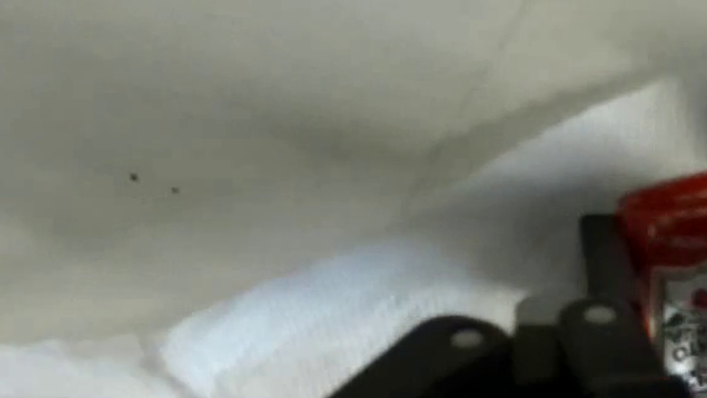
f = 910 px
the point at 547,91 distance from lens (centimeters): 15.5
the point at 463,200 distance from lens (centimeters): 16.8
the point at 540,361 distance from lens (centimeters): 12.2
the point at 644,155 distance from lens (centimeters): 15.5
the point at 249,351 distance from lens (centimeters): 19.6
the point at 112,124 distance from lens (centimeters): 17.8
